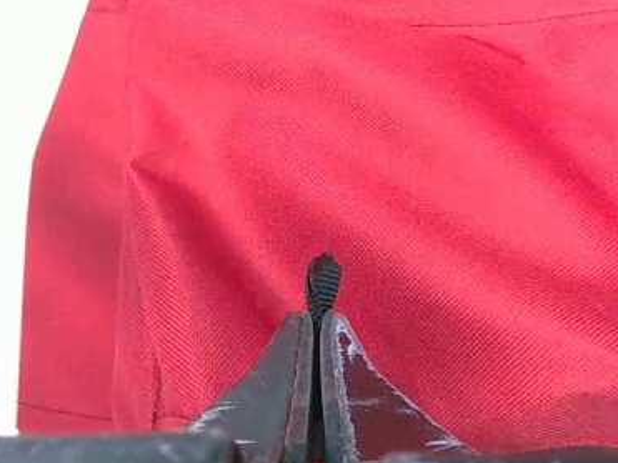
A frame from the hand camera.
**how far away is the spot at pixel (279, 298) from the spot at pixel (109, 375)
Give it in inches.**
3.2

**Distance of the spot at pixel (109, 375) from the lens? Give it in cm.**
23.9

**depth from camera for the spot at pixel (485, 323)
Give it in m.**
0.185

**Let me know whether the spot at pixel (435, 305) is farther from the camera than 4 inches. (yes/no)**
yes

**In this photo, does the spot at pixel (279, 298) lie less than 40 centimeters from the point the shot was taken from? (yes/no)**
yes

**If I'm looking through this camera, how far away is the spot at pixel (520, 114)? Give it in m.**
0.204

